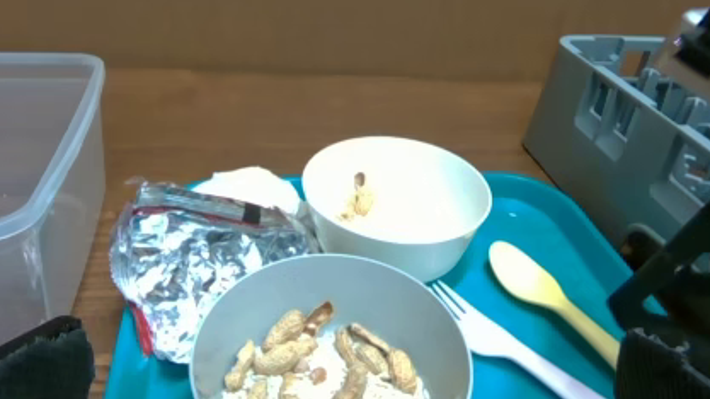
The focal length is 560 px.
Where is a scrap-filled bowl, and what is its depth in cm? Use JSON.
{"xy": [378, 297], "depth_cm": 28.5}
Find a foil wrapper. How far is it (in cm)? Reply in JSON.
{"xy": [193, 241], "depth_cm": 29.0}
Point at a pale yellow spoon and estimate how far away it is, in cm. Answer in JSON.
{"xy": [521, 277], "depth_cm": 34.0}
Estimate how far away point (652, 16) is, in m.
0.632
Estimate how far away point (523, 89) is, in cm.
63.6
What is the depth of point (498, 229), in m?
0.397
